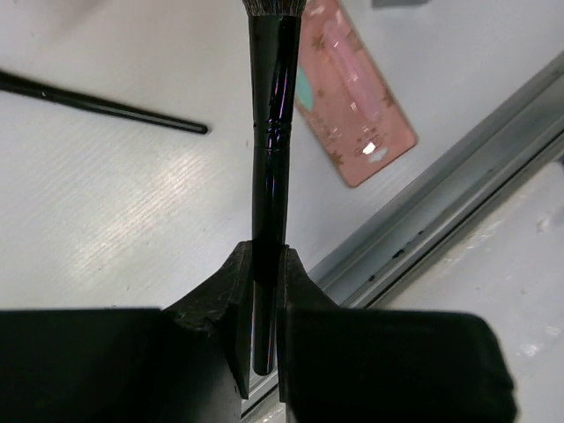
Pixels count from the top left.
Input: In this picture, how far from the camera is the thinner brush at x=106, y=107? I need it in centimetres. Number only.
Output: 24.5
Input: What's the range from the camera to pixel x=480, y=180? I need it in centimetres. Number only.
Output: 30.5
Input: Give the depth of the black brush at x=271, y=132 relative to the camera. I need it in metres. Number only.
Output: 0.124
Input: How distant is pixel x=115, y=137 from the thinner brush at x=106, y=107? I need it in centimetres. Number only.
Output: 2.2
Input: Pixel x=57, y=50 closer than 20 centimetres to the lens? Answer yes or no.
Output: No
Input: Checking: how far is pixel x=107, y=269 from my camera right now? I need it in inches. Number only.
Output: 10.3
